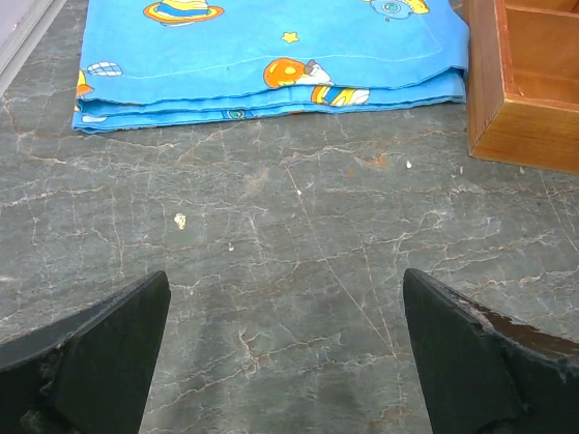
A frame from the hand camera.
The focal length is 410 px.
How far back is the spot at (67, 236) relative to the spot at (157, 327), as seen by the camera, in metres? Answer in a sentence.

The distance from the camera to the spot at (67, 236) minus the distance to the spot at (157, 327) comes out to 0.090 metres.

Estimate, in the real 3D scene, the distance from the spot at (285, 131) to the spot at (157, 327). Measure in metres. Answer in a sentence.

Measured point to point, the spot at (285, 131) and the spot at (157, 327) are 0.168 metres apart.

What's the spatial distance between the spot at (67, 236) and the spot at (442, 269), in metres? Answer in a sentence.

Taking depth into account, the spot at (67, 236) and the spot at (442, 269) are 0.209 metres apart.

depth of the spot at (285, 131)
Measure in metres. Answer in a sentence.

The camera sees the spot at (285, 131) at a depth of 0.268 metres.

0.1 metres — is the spot at (433, 237) closer than that to the camera?

no

Is the spot at (104, 302) at a shallower depth than the spot at (549, 275)?

yes

